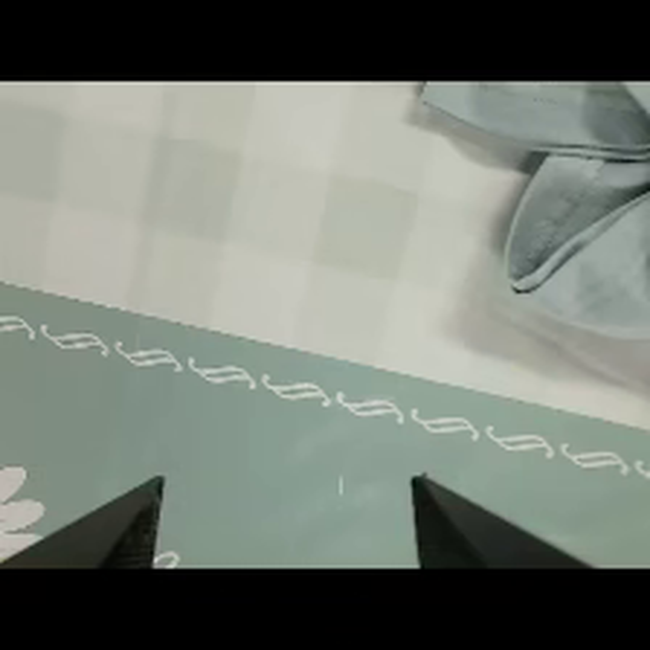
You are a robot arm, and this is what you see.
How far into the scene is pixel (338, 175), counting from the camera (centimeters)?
29.0 cm

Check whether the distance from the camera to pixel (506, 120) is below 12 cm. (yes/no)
No

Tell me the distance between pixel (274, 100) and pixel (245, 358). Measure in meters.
0.114 m

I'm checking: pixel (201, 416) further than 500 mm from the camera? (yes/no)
No

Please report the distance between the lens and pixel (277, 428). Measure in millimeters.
316 mm

